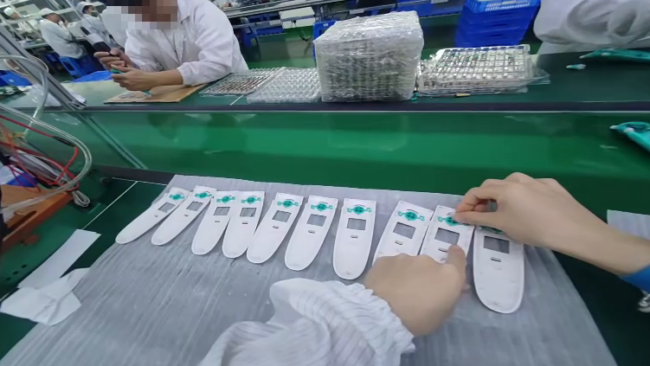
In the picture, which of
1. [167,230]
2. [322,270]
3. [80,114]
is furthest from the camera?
[80,114]

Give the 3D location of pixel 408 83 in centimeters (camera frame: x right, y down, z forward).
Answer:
(17.9, -29.0, 59.7)

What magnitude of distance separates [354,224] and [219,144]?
120.3 centimetres

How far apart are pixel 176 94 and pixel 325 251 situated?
3.031 feet

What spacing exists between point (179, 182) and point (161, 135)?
0.793 metres

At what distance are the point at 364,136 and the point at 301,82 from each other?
0.287 meters

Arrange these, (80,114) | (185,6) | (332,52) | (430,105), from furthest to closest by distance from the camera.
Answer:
(80,114) > (185,6) > (430,105) > (332,52)

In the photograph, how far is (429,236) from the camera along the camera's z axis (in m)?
0.351

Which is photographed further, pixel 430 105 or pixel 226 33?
pixel 226 33

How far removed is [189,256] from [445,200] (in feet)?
1.152

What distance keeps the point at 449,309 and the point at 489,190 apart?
0.163m

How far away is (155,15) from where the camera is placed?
0.755m

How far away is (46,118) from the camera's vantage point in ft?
3.481

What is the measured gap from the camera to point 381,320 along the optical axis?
0.202 meters

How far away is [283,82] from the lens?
0.791 meters

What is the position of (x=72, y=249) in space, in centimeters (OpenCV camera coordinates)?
(-39.5, 13.9, 38.5)

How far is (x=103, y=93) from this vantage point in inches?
50.53

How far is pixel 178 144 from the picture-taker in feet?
3.801

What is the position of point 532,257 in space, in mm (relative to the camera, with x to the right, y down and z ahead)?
(214, 100, 329)

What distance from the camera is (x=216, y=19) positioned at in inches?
32.64

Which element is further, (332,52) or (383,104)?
(383,104)

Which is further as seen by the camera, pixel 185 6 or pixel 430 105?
pixel 185 6

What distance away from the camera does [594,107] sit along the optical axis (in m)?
0.529
